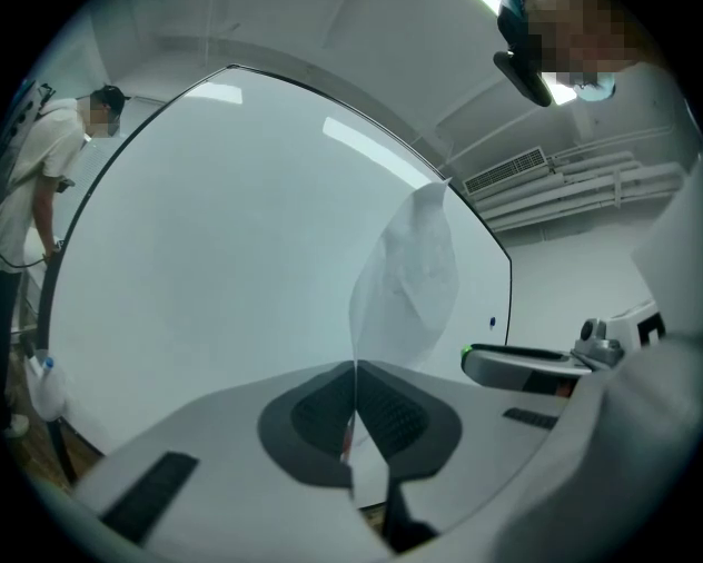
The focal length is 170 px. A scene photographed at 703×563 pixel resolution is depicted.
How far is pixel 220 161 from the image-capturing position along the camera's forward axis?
17.6 cm

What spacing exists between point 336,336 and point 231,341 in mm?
134

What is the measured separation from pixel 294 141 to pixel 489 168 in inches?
77.08

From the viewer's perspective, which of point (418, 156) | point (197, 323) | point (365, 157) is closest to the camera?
point (197, 323)

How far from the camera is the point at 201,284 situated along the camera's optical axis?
16.0cm

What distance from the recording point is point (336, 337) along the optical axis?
226 mm

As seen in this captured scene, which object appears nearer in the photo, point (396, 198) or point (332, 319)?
point (332, 319)

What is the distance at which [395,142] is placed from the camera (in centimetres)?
33.8

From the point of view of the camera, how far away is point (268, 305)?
193mm

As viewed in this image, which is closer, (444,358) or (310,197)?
(310,197)

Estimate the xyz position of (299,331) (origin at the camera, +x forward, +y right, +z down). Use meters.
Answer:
(0.206, -0.066, 0.064)

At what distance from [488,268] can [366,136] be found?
524 millimetres

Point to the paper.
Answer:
(414, 287)

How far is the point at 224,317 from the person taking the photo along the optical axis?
16.8 centimetres

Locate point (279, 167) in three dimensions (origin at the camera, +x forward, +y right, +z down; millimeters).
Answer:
(215, -109, -174)

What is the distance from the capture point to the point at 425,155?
5.398ft

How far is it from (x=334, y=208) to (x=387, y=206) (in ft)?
0.360

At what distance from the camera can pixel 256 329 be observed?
0.183 metres
